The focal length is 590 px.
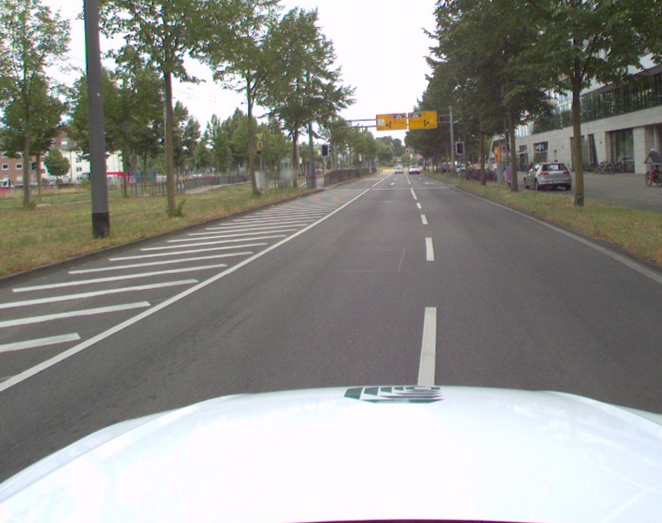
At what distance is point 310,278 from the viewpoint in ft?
27.1

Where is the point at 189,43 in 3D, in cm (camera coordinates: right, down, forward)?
(-369, -566, 1510)

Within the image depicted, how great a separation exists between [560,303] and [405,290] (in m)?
1.82

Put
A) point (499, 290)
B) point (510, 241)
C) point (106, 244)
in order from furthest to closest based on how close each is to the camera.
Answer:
point (106, 244) → point (510, 241) → point (499, 290)

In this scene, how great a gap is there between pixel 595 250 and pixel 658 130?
1478 inches

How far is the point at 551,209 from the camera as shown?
15.8m

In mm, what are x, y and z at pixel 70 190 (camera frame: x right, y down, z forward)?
(-31203, -8852, 73899)

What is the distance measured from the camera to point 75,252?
35.0 ft

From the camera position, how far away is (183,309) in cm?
671

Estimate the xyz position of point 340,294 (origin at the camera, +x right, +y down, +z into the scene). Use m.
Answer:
(0.15, 0.36, 7.19)

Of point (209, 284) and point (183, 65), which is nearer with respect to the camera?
point (209, 284)

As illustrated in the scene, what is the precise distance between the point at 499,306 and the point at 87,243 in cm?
872

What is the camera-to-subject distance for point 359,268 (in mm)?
8852

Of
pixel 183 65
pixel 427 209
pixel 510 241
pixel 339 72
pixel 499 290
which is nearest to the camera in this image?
pixel 499 290

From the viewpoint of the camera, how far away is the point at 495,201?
886 inches

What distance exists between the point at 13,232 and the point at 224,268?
10.1 m

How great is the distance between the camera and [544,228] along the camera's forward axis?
13.0 meters

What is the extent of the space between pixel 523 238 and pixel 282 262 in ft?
16.0

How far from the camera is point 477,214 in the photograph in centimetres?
1726

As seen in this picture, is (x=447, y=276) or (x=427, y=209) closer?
(x=447, y=276)

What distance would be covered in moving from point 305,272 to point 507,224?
7361mm

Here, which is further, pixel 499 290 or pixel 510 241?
pixel 510 241

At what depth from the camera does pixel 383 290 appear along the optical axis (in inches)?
285
